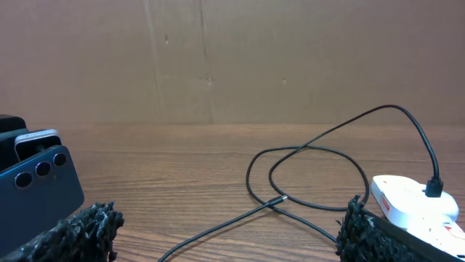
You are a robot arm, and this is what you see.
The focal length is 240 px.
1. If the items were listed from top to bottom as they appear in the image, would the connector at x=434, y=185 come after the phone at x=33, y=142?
Yes.
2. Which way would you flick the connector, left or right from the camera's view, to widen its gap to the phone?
Right.
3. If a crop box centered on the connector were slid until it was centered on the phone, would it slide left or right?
Left.
